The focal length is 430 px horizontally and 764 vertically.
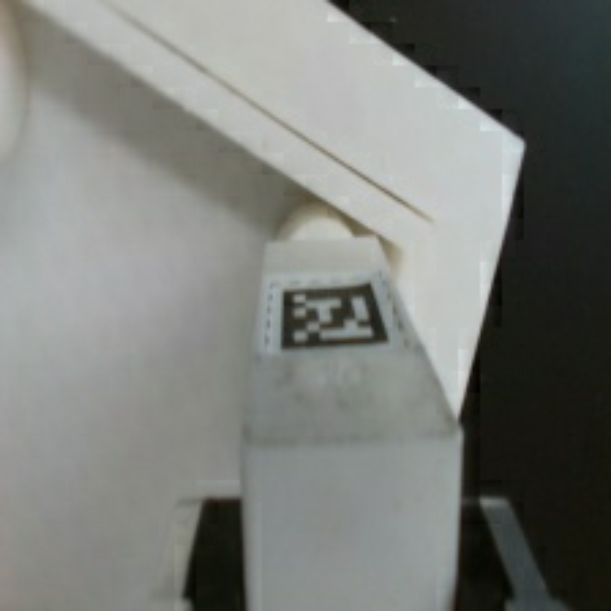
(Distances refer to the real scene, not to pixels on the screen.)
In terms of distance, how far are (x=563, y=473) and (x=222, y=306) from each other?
0.137 metres

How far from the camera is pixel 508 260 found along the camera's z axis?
158 millimetres

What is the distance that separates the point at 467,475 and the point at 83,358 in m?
0.144

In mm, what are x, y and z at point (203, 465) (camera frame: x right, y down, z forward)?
(-39, 34, 158)

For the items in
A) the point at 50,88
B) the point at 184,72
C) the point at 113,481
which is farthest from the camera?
the point at 113,481

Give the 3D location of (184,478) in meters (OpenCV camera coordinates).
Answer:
(-0.046, 0.037, 0.159)

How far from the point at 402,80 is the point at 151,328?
0.095 m

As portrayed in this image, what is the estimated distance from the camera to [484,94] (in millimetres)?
149

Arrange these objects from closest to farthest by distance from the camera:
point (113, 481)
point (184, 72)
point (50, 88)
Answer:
1. point (184, 72)
2. point (50, 88)
3. point (113, 481)

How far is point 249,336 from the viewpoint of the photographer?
0.153 meters

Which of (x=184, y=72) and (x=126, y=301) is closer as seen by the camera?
(x=184, y=72)

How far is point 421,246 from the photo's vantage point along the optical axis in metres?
0.127

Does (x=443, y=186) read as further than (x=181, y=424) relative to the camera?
No

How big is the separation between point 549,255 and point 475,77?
4.7 cm

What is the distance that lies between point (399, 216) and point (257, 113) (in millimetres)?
44

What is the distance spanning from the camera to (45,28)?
0.134 m

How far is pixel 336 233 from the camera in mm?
125

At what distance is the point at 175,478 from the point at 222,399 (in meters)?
0.024

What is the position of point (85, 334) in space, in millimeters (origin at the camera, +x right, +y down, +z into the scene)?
(-77, 6, 149)

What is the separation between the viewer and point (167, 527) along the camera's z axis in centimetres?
16.1

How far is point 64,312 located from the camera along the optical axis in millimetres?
147

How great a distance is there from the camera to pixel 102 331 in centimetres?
14.9
